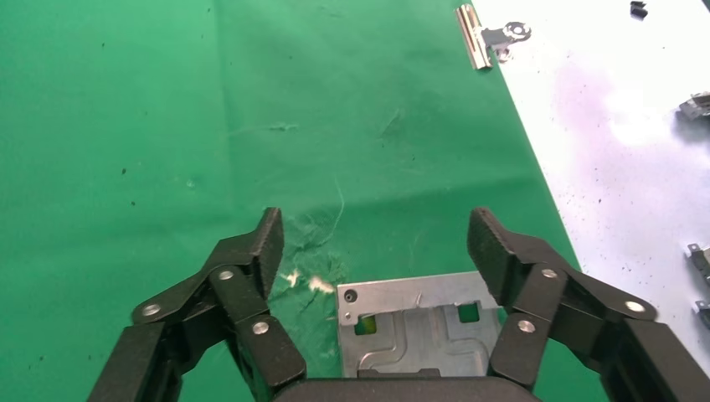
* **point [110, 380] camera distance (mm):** 73
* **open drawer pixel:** Not found
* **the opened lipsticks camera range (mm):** Not in this picture
